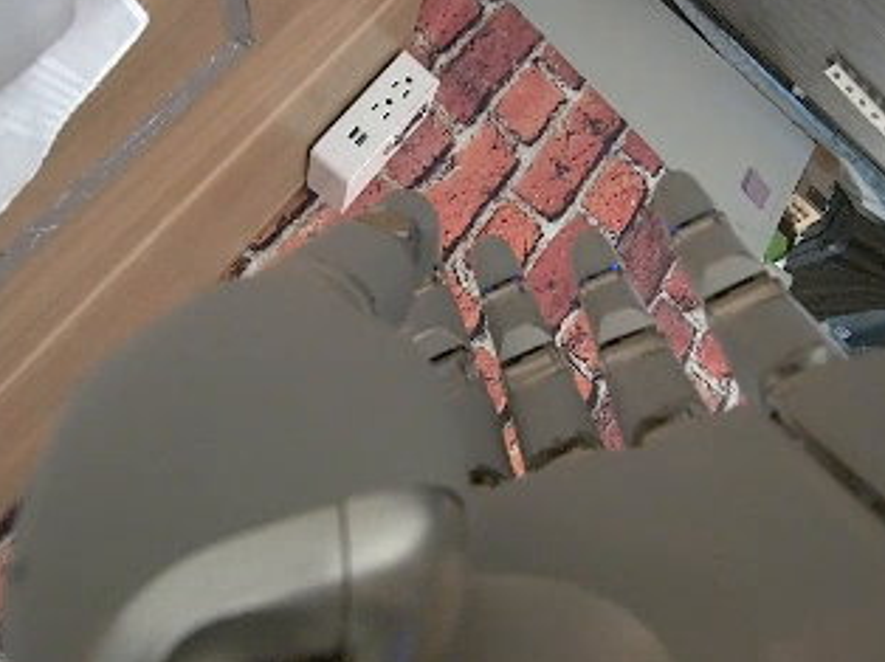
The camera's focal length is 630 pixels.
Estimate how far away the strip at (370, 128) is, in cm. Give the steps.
Physical size ≈ 15.7 cm
Opposite edges: (315, 194), (424, 65)
Size in pixels = sqrt((424 - 315)^2 + (194 - 65)^2) = 169 px
Depth = focal length * physical size / size in pixels = 630 * 15.7 / 169 = 58.5 cm
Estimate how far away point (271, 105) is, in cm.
43.7
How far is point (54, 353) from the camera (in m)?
0.393
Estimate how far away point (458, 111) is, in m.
0.711
